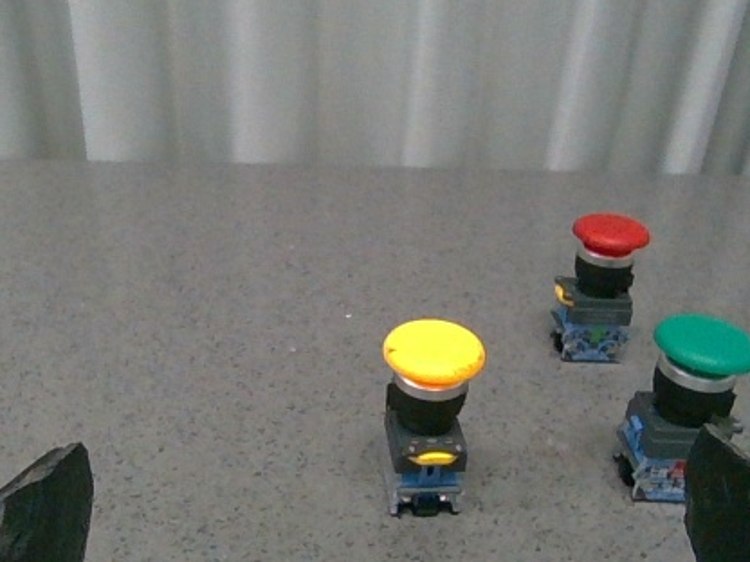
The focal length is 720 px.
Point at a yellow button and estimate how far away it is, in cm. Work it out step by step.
Position in the image: (437, 353)
Opposite edges: (384, 353), (484, 353)
Span in pixels = 484 − 384 = 100 px
Physical span ≈ 3.8 cm
Depth = focal length × physical span ÷ span in pixels = 720 × 3.8 ÷ 100 = 27.4 cm
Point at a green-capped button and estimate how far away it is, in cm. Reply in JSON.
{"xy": [704, 344], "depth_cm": 28.3}
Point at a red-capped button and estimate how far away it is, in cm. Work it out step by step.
Position in the image: (608, 235)
Opposite edges: (576, 235), (648, 235)
Span in pixels = 648 − 576 = 72 px
Physical span ≈ 3.6 cm
Depth = focal length × physical span ÷ span in pixels = 720 × 3.6 ÷ 72 = 36.0 cm
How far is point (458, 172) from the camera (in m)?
0.689
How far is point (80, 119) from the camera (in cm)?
68.7
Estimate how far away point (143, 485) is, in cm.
31.0
